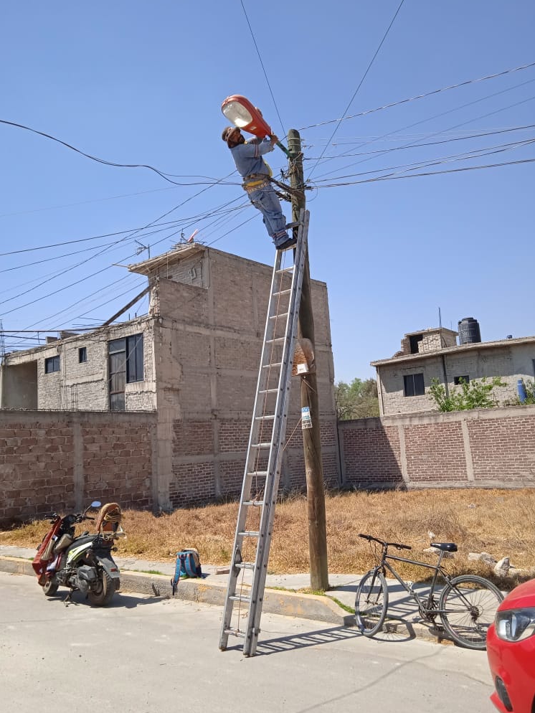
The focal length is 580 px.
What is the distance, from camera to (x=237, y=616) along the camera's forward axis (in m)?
7.28

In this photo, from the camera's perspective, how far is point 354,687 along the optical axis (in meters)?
4.94

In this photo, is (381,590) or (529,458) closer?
(381,590)

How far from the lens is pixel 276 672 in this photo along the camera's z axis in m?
5.35

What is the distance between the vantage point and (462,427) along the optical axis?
22311 millimetres

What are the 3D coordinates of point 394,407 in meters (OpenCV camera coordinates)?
(7.30, 2.96, 33.58)

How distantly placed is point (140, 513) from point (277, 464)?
1144 cm

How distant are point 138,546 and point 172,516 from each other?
17.6 ft

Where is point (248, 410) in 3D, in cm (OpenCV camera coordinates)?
(-76, 215, 2309)

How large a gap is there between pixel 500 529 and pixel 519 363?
18.5m

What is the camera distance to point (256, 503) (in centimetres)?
655

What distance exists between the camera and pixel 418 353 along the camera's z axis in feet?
106

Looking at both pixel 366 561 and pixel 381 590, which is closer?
pixel 381 590

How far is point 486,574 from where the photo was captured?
27.3 feet

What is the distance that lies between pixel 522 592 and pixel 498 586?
4059 millimetres

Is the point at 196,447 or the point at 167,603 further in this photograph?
the point at 196,447

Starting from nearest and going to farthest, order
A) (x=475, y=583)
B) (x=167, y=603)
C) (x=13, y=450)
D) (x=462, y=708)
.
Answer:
(x=462, y=708), (x=475, y=583), (x=167, y=603), (x=13, y=450)

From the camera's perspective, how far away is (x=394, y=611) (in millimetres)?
7000

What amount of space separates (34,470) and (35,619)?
901 cm

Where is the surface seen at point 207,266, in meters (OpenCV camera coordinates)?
(-2.31, -3.46, 22.37)

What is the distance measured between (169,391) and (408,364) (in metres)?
17.1

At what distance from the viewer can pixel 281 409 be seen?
6.66 metres

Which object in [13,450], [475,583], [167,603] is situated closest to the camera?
[475,583]
